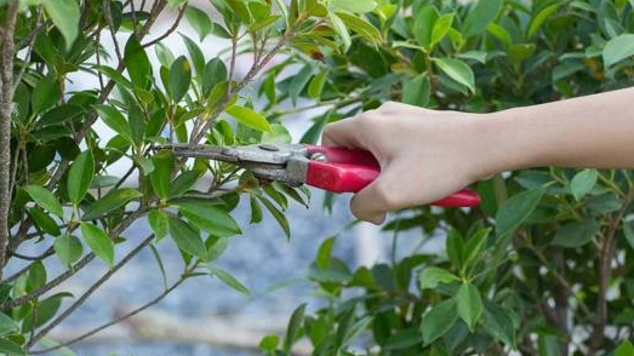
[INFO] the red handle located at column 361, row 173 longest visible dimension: 11.1 centimeters
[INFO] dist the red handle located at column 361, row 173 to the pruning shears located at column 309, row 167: 3.4 centimeters
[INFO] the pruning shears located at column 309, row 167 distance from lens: 115.0 centimeters
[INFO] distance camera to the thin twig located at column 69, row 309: 118.7 centimeters
